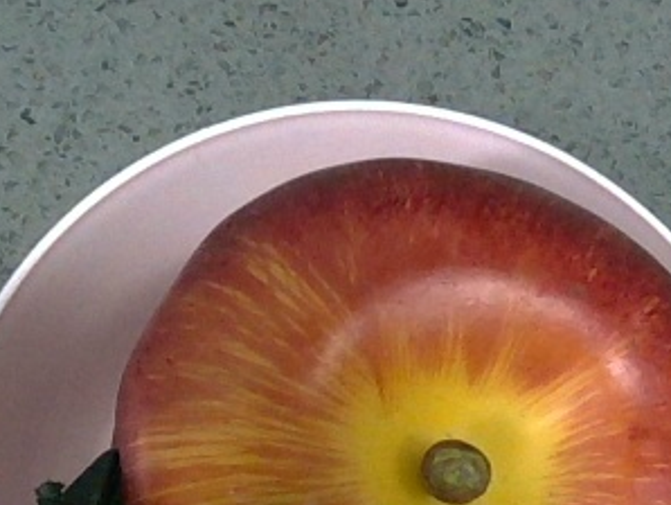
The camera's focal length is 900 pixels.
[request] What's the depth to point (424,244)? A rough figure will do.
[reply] It's about 9 cm away.
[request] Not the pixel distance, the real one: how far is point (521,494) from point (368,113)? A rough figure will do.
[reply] I get 7 cm.
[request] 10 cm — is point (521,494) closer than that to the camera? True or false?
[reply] True
